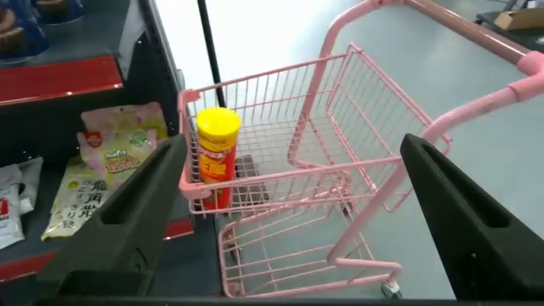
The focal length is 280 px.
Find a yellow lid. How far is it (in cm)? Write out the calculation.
Position in the image: (218, 119)
Edges: (196, 122), (240, 122)
Apparent size = 240 − 196 = 44 px
True size ≈ 6.7 cm
Distance = focal length × true size / apparent size = 280 × 6.7 / 44 = 42.6 cm
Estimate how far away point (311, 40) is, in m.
2.50
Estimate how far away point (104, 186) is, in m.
0.71
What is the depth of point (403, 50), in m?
2.45
